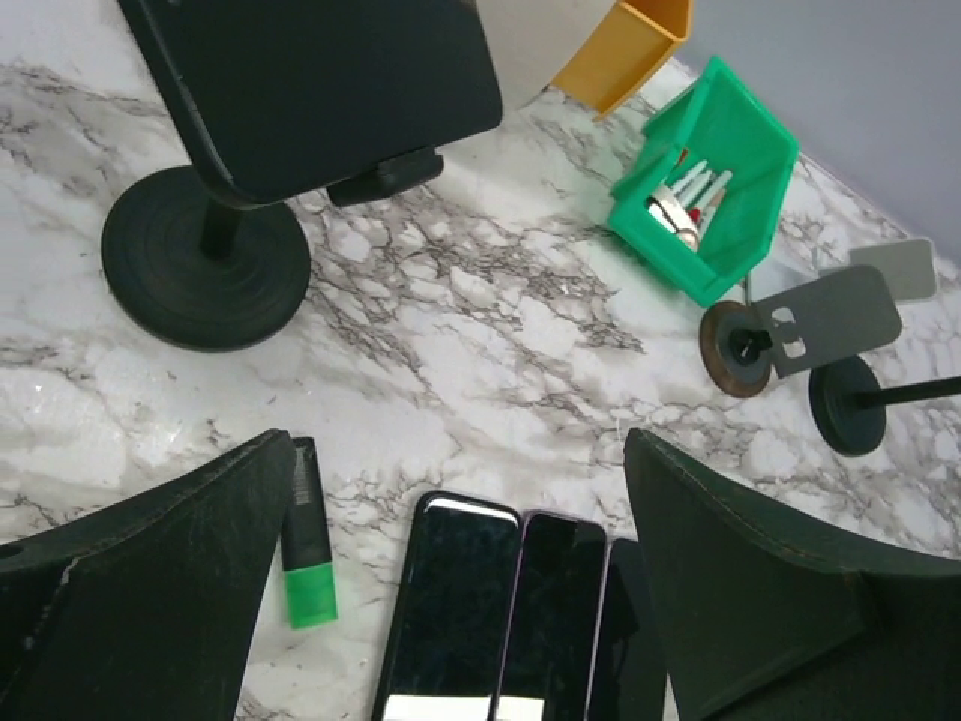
The side-to-side move that centers the gripper on the green marker is 4 inches to the left.
Projected onto the approach axis, the distance from the fingertips to the green marker comes to 2 inches.
The estimated depth of the phone at pixel <452, 612> from the camera is 14 inches.
To center on the phone at pixel <452, 612>, the arm must translate left.
